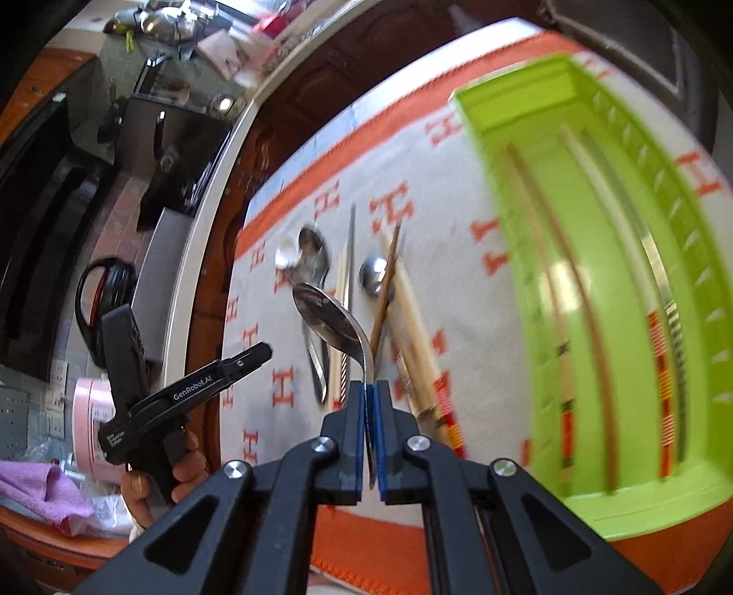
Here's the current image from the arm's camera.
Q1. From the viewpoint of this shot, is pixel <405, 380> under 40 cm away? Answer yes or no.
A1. Yes

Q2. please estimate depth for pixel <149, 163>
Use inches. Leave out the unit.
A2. 29.9

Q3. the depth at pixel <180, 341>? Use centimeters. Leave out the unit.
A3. 43.4

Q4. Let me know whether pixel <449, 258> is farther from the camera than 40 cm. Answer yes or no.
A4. No

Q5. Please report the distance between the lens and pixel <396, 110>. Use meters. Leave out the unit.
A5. 0.286

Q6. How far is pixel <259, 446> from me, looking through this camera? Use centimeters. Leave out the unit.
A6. 30.6

